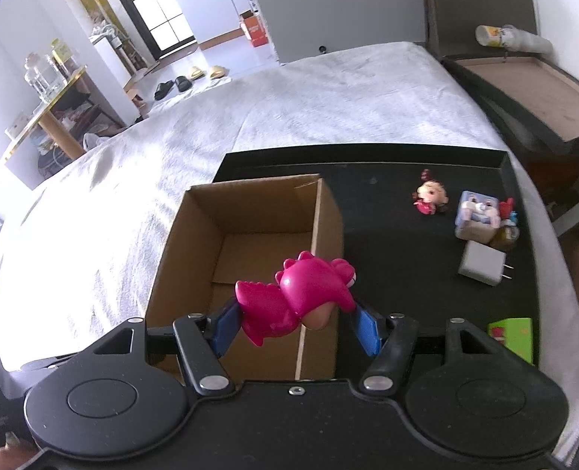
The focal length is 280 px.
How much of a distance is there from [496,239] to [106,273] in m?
0.53

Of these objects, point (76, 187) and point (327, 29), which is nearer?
point (76, 187)

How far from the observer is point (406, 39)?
4.143ft

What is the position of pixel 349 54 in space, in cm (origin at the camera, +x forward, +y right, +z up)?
(52.7, 13.4, 41.8)

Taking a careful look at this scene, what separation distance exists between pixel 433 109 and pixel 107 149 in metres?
0.79

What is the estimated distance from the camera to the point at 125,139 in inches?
24.35

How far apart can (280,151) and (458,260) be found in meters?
0.26

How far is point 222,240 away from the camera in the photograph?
31.9cm

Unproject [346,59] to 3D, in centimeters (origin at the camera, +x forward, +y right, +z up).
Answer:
(51.6, 12.3, 39.1)

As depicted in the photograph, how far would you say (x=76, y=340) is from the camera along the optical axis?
12.44 inches

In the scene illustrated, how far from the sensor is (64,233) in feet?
1.53

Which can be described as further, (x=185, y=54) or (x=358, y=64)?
(x=185, y=54)

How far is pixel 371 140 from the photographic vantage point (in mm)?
370

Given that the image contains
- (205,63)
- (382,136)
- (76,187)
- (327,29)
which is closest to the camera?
(382,136)

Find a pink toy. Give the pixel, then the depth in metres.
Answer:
[300,292], 0.112 metres

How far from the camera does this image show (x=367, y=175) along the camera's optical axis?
0.33 metres

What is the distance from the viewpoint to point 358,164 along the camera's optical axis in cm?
34.4

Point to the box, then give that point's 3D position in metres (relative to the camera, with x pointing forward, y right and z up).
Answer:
[252,229], at (0.308, -0.041, 0.007)

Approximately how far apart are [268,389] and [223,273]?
0.25 metres
